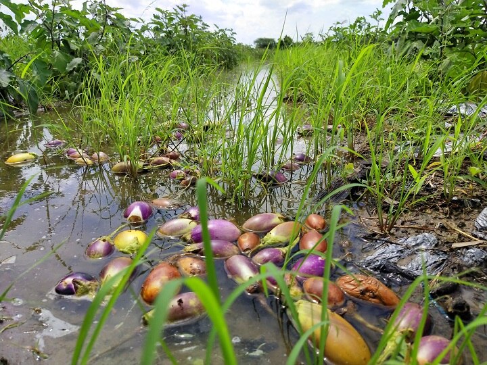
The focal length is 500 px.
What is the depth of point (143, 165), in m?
1.29
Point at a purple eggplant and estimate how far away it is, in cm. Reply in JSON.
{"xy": [180, 310], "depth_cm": 72.1}
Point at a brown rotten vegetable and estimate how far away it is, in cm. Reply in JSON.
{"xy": [367, 289], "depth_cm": 75.7}
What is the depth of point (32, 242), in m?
0.92
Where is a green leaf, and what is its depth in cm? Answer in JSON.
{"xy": [28, 94], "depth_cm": 160.6}
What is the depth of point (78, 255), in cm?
87.5
